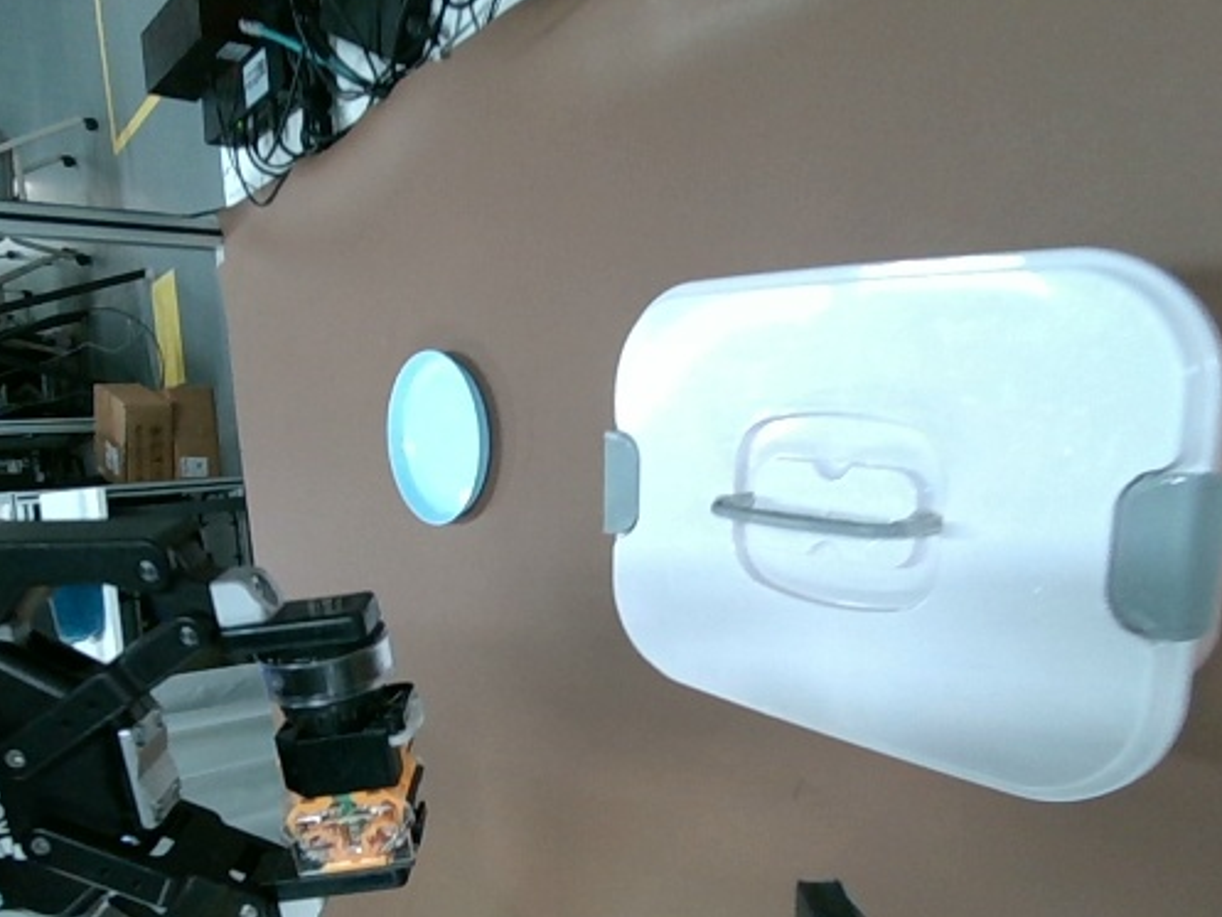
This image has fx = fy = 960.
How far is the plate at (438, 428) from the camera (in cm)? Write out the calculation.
Real span ≈ 18.2 cm
Edge pixels: (431, 349), (445, 521)
Apparent span = √((445 − 431)² + (521 − 349)²) = 173 px
Distance from the camera = focal length × real span ÷ apparent span = 960 × 18.2 ÷ 173 = 101.0 cm
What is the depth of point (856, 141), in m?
0.611
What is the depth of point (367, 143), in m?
1.086
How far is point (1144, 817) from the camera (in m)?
0.530
